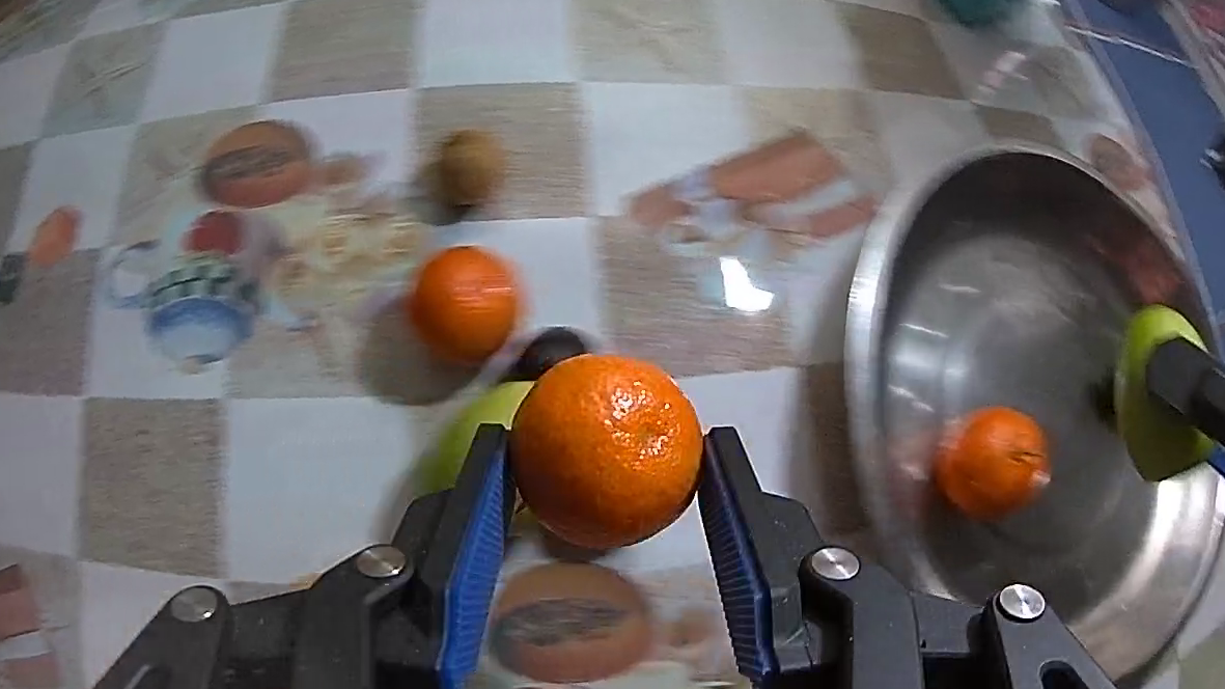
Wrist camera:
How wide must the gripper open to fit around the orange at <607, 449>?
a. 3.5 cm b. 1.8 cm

a. 3.5 cm

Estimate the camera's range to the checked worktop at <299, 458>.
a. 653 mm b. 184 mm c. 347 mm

b. 184 mm

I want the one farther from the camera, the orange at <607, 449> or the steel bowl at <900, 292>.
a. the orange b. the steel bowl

b. the steel bowl

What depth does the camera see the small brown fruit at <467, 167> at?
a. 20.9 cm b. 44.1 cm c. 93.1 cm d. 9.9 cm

a. 20.9 cm

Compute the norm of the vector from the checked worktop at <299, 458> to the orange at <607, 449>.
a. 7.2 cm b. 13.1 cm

b. 13.1 cm

